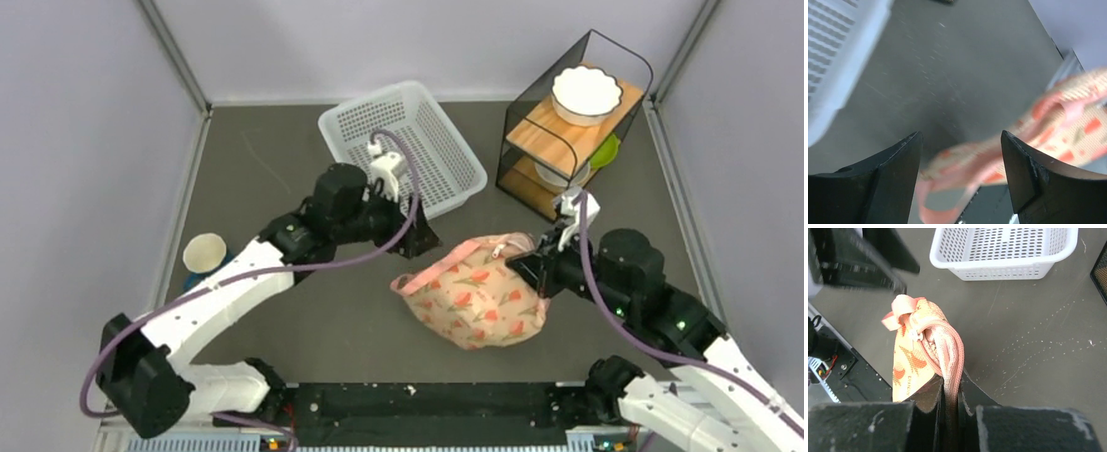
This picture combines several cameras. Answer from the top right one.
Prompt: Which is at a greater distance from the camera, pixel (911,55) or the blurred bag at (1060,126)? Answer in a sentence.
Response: Between pixel (911,55) and the blurred bag at (1060,126), the object deeper in the scene is pixel (911,55).

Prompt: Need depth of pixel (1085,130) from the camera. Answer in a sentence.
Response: Looking through the camera, pixel (1085,130) is about 215 mm away.

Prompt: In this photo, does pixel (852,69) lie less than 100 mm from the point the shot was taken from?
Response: nope

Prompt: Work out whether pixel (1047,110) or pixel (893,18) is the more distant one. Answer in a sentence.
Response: Measured from the camera, the farther of pixel (1047,110) and pixel (893,18) is pixel (893,18).

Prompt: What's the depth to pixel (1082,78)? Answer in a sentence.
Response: The estimated depth of pixel (1082,78) from the camera is 148 mm.

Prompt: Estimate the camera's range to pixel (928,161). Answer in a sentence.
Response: The distance between the lens and pixel (928,161) is 344 mm.

